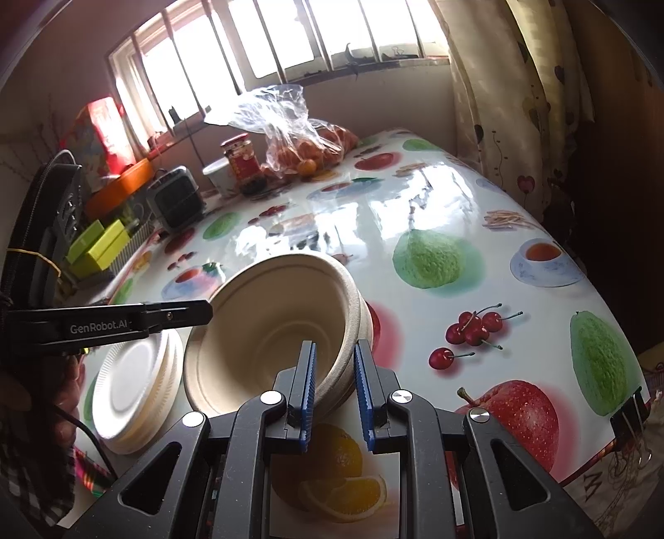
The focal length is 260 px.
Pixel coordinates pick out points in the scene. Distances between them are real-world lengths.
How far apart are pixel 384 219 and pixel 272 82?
67.5 cm

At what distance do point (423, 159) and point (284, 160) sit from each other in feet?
0.93

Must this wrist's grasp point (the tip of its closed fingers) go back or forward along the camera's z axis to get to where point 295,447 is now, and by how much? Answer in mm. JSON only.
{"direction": "back", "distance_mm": 64}

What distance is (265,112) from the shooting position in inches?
18.81

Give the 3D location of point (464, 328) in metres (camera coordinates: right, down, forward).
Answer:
(0.102, 0.036, 0.176)

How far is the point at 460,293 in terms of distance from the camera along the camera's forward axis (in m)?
0.20

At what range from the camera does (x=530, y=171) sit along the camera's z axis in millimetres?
375

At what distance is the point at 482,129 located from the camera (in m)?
0.40

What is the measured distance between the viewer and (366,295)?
0.757 feet

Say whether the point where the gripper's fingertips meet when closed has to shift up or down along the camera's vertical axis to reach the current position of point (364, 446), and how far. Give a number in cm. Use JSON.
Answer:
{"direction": "down", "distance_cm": 6.9}

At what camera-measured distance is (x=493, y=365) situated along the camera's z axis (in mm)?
147

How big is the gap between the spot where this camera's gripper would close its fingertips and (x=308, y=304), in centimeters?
6.4

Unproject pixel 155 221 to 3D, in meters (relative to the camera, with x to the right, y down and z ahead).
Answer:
(-0.571, -0.196, 0.667)

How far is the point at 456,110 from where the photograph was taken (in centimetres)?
55.6

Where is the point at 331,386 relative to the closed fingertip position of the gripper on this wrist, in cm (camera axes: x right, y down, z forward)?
(-0.1, 1.1, -2.1)

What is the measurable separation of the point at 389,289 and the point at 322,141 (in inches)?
16.04

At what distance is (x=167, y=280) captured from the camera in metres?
0.37

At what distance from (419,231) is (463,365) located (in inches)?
6.51

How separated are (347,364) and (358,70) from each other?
2.494ft

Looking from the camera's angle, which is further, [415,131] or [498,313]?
[415,131]

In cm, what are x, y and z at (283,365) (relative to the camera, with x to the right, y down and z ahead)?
(-3.5, 6.1, 17.6)

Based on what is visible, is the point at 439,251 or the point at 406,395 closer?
the point at 406,395

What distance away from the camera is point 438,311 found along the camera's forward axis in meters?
0.20

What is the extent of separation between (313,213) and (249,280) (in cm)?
20.7

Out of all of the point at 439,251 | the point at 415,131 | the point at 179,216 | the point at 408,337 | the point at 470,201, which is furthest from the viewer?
the point at 415,131

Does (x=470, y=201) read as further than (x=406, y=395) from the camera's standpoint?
Yes

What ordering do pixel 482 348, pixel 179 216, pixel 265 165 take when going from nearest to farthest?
pixel 482 348 < pixel 179 216 < pixel 265 165
